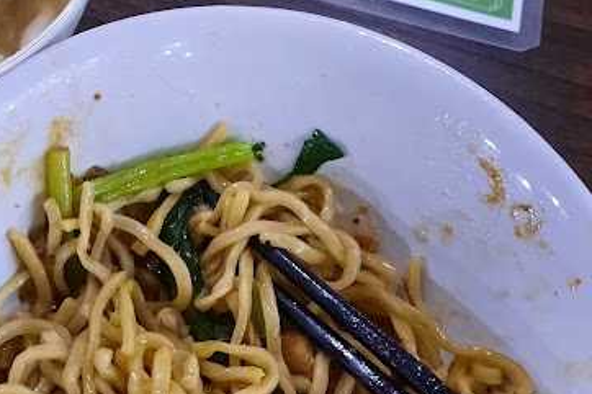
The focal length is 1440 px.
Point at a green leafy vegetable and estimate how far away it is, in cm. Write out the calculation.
Position in the image: (170, 169)
Edges: (76, 195), (262, 146)
Apparent size = sqrt((262 - 76)^2 + (195 - 146)^2) = 192 px
Real size: about 5.1 cm
Distance = focal length * real size / apparent size = 1440 * 5.1 / 192 = 38.2 cm
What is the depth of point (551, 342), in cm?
34.7
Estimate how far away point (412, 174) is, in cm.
36.9
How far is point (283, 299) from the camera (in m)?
0.370
